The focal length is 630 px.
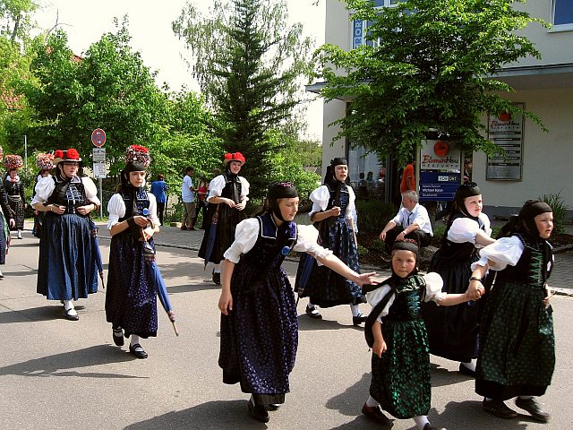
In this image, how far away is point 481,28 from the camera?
11617 millimetres

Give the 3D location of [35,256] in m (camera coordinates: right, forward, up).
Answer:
(-5.11, 12.74, -0.85)

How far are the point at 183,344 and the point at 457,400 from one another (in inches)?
111

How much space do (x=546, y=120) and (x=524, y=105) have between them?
722 mm

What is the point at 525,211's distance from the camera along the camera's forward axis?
440 centimetres

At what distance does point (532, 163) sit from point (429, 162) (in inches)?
219

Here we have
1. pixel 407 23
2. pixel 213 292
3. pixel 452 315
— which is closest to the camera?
pixel 452 315

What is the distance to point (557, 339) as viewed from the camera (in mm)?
6605

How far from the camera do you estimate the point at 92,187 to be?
7.56 metres

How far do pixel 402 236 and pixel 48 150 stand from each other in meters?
20.2

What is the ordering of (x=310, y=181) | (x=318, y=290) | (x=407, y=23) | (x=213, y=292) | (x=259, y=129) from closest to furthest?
(x=318, y=290)
(x=213, y=292)
(x=407, y=23)
(x=259, y=129)
(x=310, y=181)

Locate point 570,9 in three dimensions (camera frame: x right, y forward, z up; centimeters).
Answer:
(732, 1611, 529)

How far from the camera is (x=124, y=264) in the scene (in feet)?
19.7

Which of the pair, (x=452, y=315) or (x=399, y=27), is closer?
(x=452, y=315)

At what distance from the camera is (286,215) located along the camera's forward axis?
4.34m

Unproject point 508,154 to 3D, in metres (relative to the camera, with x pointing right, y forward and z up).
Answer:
(6.16, 17.33, 1.67)

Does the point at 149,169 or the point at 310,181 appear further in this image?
the point at 310,181

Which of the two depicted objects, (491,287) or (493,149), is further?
(493,149)

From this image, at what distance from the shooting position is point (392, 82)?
1170 cm

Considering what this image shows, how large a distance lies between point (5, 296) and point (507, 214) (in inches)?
524

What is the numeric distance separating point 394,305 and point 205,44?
34.2 m

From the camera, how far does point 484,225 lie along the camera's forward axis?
548cm

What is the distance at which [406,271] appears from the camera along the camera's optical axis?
13.3ft
